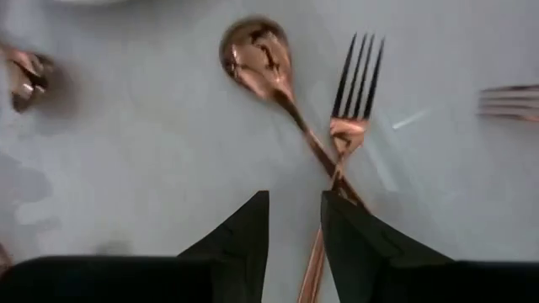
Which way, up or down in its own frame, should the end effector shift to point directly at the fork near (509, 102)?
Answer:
Go up.
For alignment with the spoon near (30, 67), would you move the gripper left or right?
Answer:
It's left for the spoon near (30, 67).
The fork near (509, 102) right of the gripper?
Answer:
yes
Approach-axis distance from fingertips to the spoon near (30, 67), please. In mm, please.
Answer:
Close to 103 mm.
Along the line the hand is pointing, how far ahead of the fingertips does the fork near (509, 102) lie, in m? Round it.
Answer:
Approx. 0.05 m.
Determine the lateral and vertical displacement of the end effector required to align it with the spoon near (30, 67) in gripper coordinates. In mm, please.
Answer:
Move 180 mm left and 45 mm up.
